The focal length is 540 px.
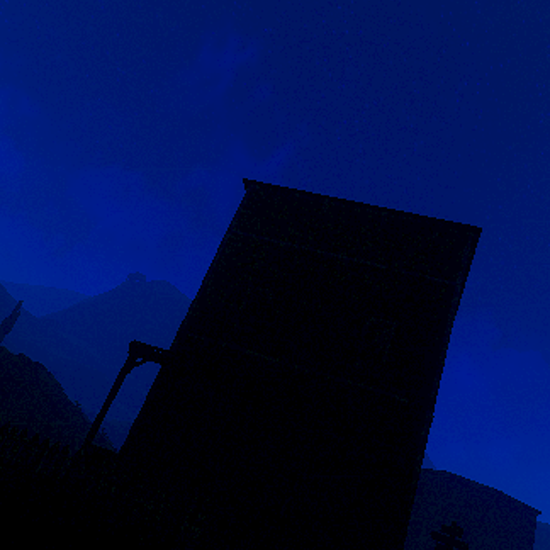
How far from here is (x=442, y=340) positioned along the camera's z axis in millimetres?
16046

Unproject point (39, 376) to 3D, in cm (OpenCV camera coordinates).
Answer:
(-1513, 644, 3629)

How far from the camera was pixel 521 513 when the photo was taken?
38.7 m

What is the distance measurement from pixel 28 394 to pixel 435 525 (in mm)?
28057

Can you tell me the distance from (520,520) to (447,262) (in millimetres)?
29947

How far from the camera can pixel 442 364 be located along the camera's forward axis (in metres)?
15.7

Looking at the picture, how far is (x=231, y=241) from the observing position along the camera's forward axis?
62.1 ft

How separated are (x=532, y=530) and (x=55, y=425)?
32327 millimetres

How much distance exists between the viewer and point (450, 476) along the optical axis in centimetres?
4019

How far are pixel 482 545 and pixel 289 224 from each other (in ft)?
102

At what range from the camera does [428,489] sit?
39328 millimetres

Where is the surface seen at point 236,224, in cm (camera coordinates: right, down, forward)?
(-129, -183, 1926)

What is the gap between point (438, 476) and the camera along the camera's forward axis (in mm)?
39688

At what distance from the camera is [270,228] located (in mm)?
18953

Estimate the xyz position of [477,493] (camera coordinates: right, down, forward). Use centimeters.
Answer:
(1465, 1549, 3924)

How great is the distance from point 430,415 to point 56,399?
89.6ft

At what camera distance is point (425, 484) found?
39.4m

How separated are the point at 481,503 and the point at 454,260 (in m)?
28.8
